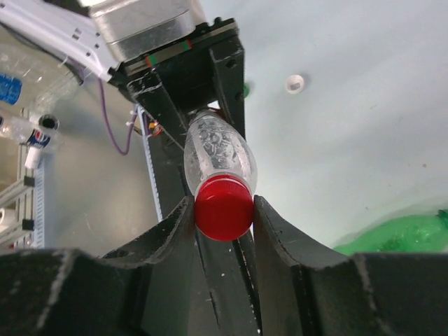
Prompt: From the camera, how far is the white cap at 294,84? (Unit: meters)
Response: Around 0.455 m.

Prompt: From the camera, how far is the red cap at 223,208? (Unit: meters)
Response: Around 0.141 m.

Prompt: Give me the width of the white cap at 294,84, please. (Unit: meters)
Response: Probably around 0.030 m.

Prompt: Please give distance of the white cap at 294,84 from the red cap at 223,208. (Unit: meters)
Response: roughly 0.371 m

